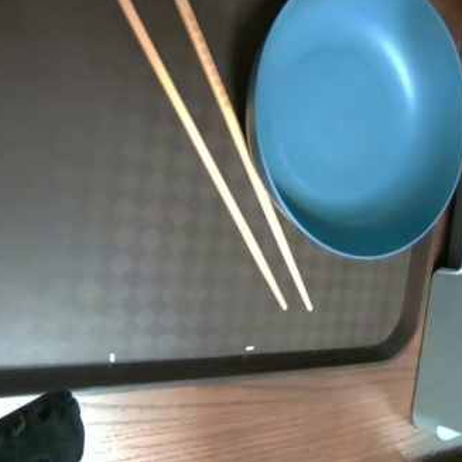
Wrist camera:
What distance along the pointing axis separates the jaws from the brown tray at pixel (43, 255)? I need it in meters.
0.167 meters
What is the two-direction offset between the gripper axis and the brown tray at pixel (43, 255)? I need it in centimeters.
left 14.3 centimeters / down 4.7 centimeters
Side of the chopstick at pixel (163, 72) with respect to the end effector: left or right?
left
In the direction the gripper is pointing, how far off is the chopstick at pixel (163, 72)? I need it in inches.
9.4 inches
